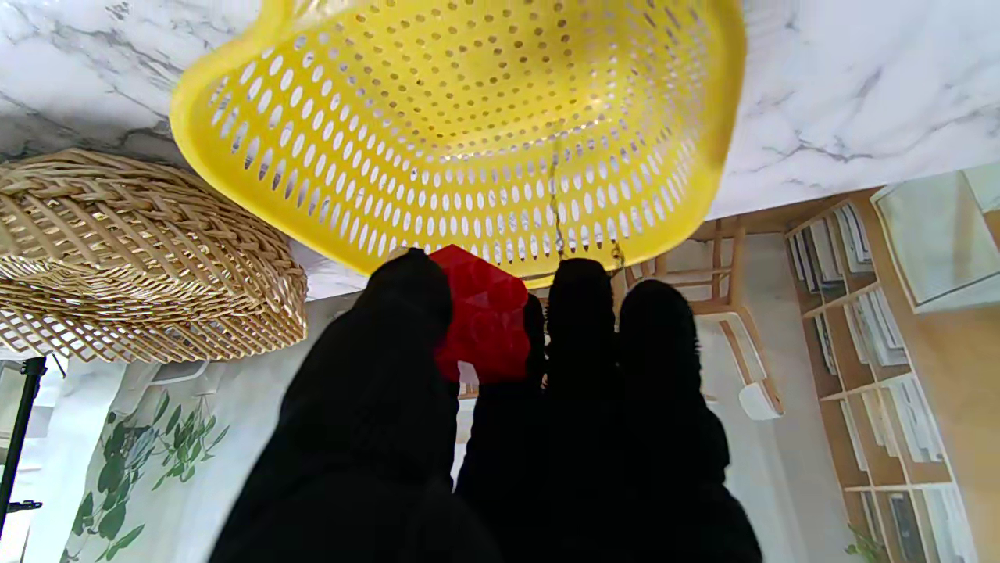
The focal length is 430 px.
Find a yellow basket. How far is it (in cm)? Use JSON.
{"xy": [501, 127], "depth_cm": 21.3}
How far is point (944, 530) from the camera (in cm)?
46.4
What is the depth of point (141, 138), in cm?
22.0
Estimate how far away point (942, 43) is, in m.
0.17
